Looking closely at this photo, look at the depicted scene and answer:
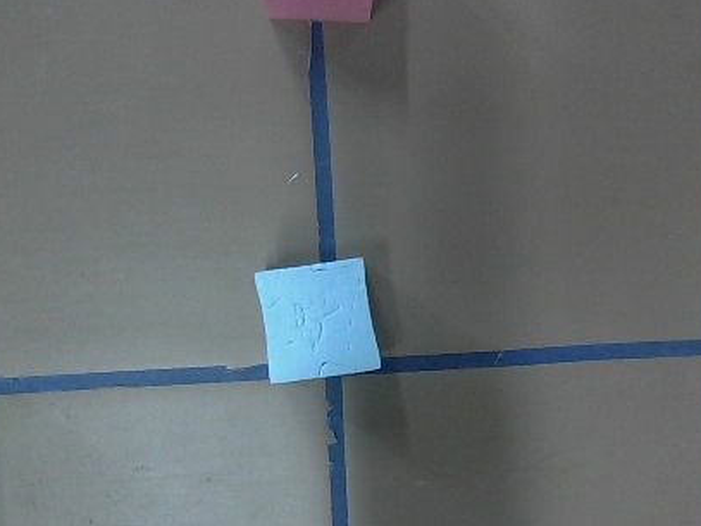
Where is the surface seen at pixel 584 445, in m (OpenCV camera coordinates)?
(0.144, 0.112, 0.485)

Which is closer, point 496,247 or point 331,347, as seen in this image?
point 331,347

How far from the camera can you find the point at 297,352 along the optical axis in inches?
16.50

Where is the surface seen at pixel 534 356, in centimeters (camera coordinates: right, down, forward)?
(11.2, 5.7, 48.3)

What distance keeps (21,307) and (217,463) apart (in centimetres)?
14.9

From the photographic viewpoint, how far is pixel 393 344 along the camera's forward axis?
1.576 ft

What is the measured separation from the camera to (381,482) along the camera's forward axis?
0.48 m

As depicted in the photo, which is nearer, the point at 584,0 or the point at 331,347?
the point at 331,347

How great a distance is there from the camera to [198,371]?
0.48 meters

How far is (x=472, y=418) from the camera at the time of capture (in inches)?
18.98

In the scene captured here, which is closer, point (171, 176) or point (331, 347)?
point (331, 347)

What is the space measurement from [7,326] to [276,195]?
0.585 ft

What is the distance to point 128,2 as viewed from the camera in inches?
18.63

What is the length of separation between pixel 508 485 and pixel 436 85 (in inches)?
9.64

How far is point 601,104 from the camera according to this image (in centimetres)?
48.3

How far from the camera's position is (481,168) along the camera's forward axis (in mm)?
481

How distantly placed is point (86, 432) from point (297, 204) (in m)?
0.19

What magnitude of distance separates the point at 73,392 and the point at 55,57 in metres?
0.20

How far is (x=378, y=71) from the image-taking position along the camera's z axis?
1.571 ft

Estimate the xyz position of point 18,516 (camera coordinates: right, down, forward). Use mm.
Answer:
(-202, 154, 474)
